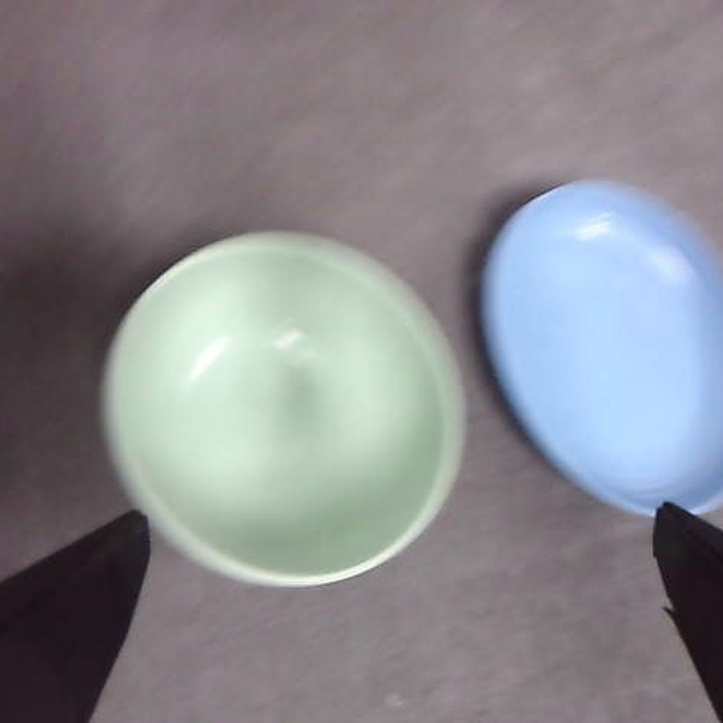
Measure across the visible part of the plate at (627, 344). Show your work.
Actual span ≈ 20.2 cm
Opposite edges: (542, 195), (710, 509)
Span in the image = √((710 - 542)² + (509 - 195)²) = 356 px
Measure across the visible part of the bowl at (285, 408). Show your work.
Actual span ≈ 14.0 cm
Opposite edges: (186, 257), (380, 562)
Span in the image = √((380 - 186)² + (562 - 257)²) = 361 px
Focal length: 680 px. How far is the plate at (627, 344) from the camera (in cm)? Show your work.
Depth = focal length × actual span / span in the image = 680 × 20.2 / 356 = 38.6 cm
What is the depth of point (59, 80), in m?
0.314
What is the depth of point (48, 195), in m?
0.297
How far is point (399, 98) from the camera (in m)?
0.402
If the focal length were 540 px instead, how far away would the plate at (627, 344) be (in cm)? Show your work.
Depth = focal length × actual span / span in the image = 540 × 20.2 / 356 = 30.6 cm
